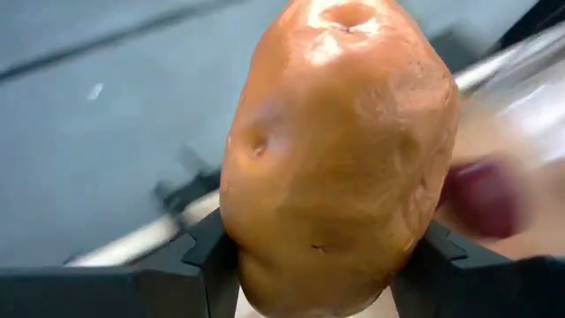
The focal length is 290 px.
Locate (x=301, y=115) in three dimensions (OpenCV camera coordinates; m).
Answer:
(0.004, -0.010, 0.060)

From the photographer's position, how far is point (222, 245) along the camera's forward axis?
0.075 m

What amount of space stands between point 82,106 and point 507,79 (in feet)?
5.118

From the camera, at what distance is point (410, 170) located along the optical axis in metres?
0.062

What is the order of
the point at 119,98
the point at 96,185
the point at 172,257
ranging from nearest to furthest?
the point at 172,257 → the point at 96,185 → the point at 119,98

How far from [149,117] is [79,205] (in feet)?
1.519

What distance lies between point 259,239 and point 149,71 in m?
1.539

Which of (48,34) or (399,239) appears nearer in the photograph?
(399,239)

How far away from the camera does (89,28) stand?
4.840ft

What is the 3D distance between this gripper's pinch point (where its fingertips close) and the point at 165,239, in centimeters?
19.2

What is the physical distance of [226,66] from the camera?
1395 mm

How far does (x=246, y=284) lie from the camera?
0.262 ft

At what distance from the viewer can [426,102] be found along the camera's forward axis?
0.061 metres

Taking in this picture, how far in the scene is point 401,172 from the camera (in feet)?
0.202

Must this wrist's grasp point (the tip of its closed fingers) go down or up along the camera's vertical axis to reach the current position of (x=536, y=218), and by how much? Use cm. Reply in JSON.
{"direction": "down", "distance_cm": 3.9}

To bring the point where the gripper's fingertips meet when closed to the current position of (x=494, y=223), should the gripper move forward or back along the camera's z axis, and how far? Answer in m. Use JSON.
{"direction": "forward", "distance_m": 0.140}

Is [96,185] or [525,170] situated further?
[96,185]

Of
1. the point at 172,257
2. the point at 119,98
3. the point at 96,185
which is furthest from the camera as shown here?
the point at 119,98

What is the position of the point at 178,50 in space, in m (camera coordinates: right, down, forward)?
(-0.531, -0.556, 1.431)

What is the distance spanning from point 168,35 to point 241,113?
64.54 inches

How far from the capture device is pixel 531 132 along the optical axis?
323 mm

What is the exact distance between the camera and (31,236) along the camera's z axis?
3.659 feet

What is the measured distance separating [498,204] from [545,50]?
252 mm

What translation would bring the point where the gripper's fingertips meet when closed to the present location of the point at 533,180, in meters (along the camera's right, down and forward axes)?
(0.257, 0.002, 0.194)

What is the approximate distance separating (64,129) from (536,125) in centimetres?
159.9

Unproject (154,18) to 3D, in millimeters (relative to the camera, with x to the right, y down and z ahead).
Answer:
(-692, -757, 1507)

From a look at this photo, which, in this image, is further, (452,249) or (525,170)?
(525,170)
